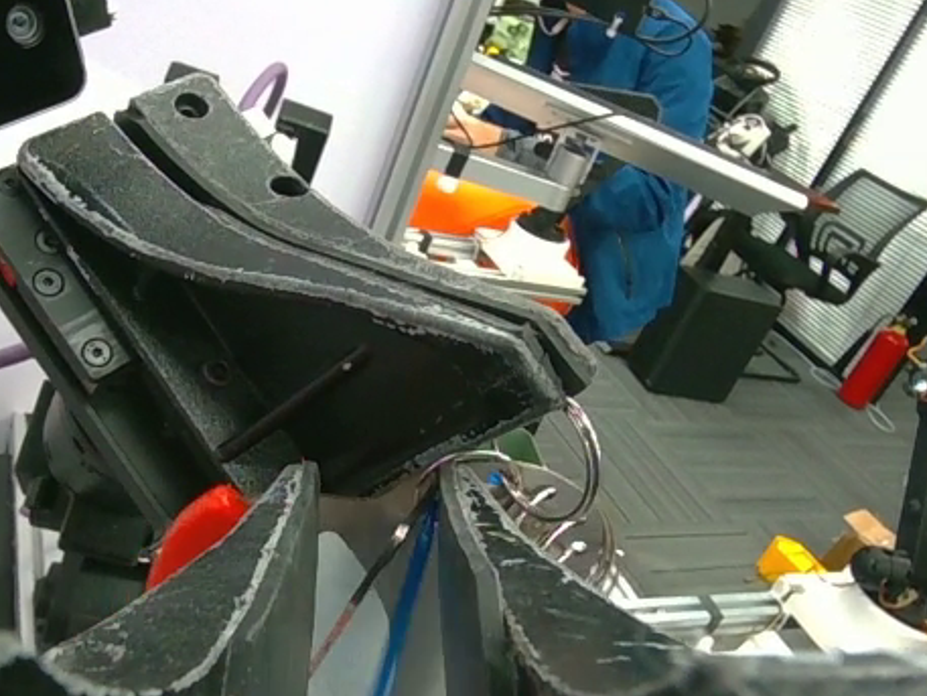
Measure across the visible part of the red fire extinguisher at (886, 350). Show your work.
Real size ≈ 43.9 cm
Opposite edges: (850, 405), (908, 318)
Size in the image = √((908 - 850)² + (405 - 318)²) = 105 px
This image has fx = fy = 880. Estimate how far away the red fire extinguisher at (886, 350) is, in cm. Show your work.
Distance from the camera = focal length · real size / size in the image = 880 · 43.9 / 105 = 367.9 cm
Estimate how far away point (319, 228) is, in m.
0.170
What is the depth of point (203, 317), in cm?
18.5
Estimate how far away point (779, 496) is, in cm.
286.5
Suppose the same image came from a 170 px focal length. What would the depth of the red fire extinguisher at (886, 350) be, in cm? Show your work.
Distance from the camera = focal length · real size / size in the image = 170 · 43.9 / 105 = 71.1 cm
